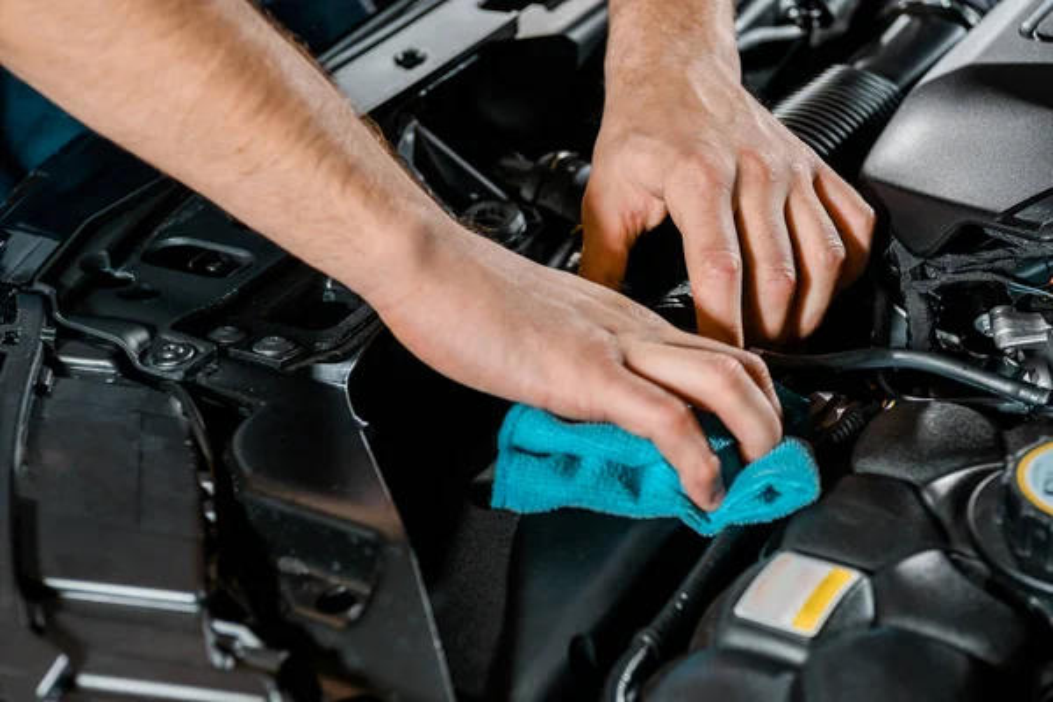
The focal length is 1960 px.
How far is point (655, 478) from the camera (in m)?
0.886
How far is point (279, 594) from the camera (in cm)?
84.5
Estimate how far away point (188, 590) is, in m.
0.818
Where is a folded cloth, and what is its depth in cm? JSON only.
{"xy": [643, 471], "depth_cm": 89.3}
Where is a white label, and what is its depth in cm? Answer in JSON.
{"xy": [795, 594], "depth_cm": 83.4}
